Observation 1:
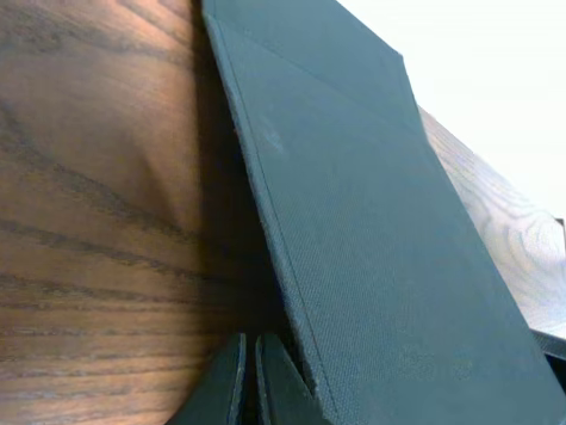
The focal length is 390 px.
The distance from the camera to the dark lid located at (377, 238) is 17.3cm.
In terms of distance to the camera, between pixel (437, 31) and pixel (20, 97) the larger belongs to pixel (437, 31).
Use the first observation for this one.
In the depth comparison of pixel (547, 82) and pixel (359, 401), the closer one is pixel (359, 401).
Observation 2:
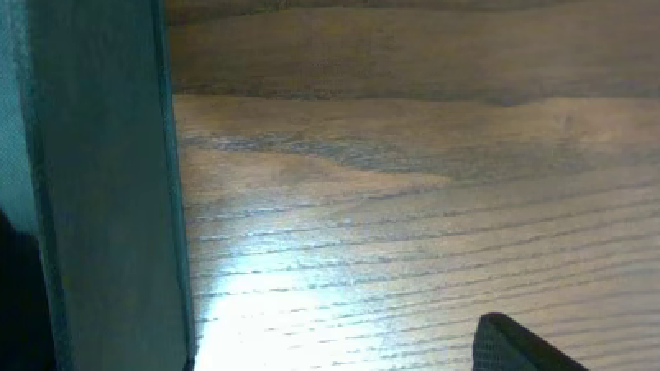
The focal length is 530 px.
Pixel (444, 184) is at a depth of 15.4cm.
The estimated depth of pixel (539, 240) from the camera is 16.0cm.
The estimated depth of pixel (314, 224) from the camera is 15.2cm.
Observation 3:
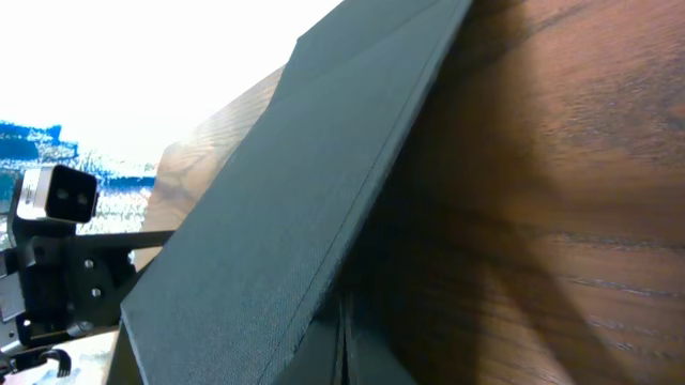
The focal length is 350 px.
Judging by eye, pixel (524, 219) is 11.0cm from the camera.
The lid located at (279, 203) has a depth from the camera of 14.2cm.
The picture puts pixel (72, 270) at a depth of 23.6cm.
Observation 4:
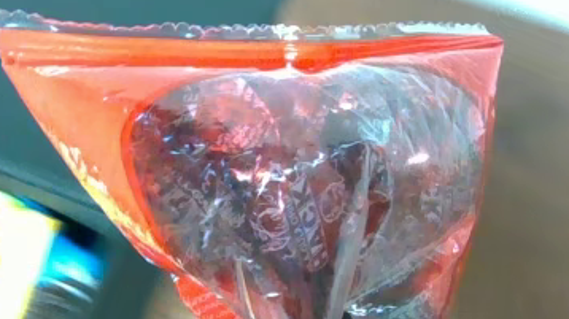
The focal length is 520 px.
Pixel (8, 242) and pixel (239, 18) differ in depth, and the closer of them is pixel (8, 242).
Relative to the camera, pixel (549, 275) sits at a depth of 27.1cm.
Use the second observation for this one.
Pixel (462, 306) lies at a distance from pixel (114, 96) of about 11.4cm.
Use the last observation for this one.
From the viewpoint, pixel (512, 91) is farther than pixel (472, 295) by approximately 4.6cm.
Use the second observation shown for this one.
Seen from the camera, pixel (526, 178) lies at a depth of 15.7cm.
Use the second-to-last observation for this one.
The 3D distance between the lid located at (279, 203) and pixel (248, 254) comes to 2.4cm.
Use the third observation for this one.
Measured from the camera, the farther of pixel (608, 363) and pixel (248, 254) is pixel (248, 254).
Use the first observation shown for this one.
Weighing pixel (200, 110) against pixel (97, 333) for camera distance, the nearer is pixel (97, 333).
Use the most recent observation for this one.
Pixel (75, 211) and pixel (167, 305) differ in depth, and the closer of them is pixel (75, 211).
